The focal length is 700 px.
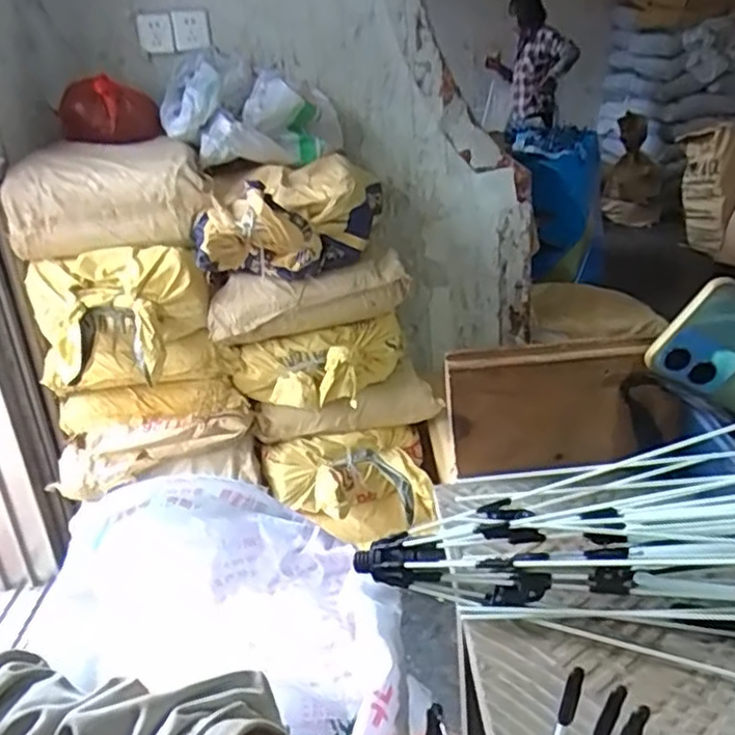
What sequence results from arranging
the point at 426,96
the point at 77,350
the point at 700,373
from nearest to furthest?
the point at 700,373 → the point at 77,350 → the point at 426,96

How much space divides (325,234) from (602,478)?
3.686ft

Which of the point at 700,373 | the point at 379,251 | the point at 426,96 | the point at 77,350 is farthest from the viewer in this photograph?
the point at 426,96

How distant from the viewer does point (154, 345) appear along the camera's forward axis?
1.436 metres

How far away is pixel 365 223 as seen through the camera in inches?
60.79

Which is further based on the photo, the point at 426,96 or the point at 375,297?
the point at 426,96

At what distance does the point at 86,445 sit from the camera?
1.585 meters

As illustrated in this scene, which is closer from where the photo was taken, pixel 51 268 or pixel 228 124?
pixel 51 268

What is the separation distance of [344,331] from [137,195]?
1.755 ft

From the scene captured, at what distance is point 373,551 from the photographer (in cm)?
40.4

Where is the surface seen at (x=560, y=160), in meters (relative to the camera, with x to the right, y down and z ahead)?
(0.739, -0.795, 2.667)

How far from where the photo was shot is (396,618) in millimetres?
719

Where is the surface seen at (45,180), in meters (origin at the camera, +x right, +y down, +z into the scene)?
(-0.681, -0.396, 1.469)

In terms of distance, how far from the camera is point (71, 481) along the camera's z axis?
1613 mm

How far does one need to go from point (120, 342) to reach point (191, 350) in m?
0.149

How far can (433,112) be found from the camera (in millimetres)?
1993

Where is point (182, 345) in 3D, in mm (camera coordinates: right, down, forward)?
(-411, -49, 1540)

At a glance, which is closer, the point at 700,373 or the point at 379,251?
the point at 700,373

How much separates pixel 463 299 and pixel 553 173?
78.4 centimetres

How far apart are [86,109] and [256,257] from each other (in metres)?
0.602

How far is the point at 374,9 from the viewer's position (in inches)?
75.05

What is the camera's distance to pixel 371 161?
2.072m

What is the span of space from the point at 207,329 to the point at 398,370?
46.8 cm
